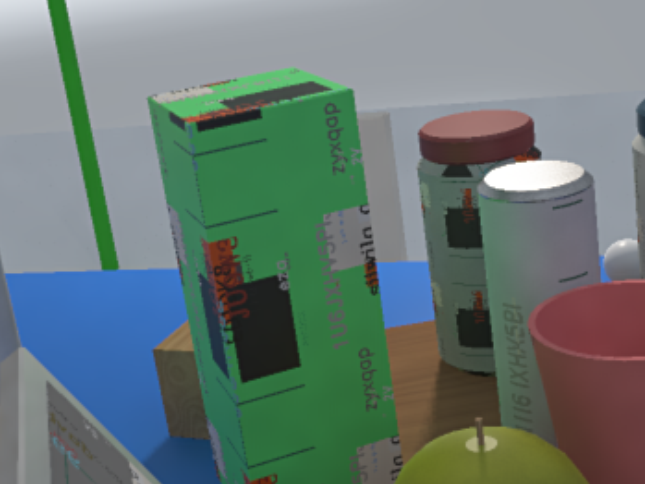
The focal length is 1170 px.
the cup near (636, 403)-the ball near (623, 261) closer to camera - the cup
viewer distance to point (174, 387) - 62.4 cm
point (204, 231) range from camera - 47.7 cm
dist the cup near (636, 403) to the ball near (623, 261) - 27.7 cm
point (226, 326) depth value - 48.8 cm
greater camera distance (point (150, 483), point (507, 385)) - point (507, 385)
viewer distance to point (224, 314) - 48.6 cm
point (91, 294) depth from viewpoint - 87.0 cm
